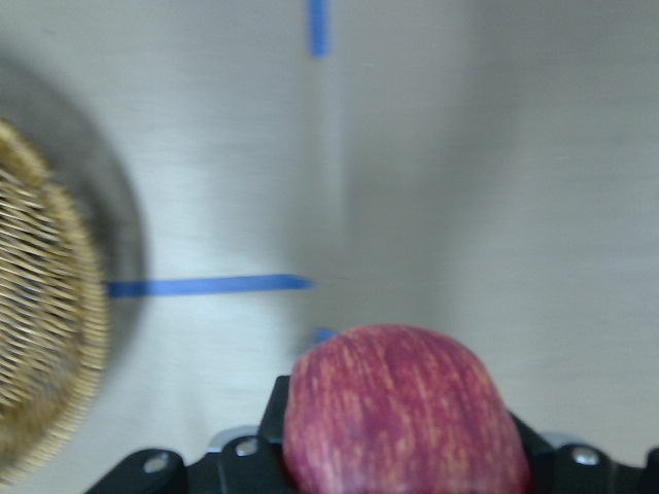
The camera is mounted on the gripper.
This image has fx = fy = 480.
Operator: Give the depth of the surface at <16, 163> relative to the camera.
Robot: Its depth is about 24.3 cm.
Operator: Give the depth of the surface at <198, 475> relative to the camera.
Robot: Its depth is about 10.6 cm.
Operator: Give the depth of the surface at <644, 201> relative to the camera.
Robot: Its depth is about 26.7 cm.
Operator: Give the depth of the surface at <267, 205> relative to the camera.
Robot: Its depth is about 26.7 cm.
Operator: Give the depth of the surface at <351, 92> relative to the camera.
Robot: Its depth is about 24.9 cm.
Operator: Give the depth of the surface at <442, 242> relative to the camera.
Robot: Its depth is about 27.3 cm.
